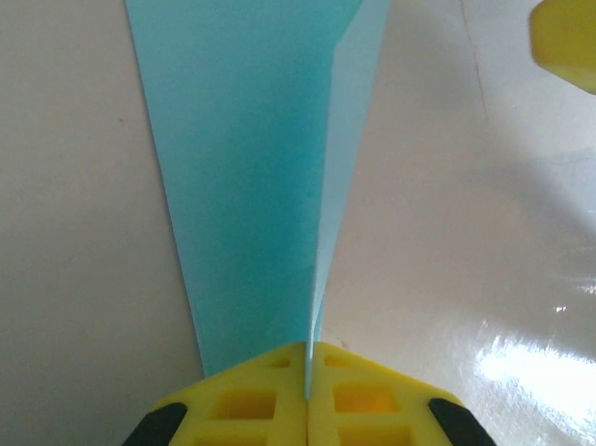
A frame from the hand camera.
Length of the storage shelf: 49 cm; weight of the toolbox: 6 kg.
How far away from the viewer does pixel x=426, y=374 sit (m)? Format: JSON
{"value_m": 0.140}
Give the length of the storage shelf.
49 cm
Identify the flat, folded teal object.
A folded piece of paper
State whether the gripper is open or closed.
The gripper is closed on the teal sheet.
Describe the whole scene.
A yellow gripper at the bottom of the view pinches the narrow end of a folded teal sheet that looks like paper. Behind it is a smooth, pale, shiny surface with a bright glare at the lower right. Part of another yellow object shows at the top right corner.
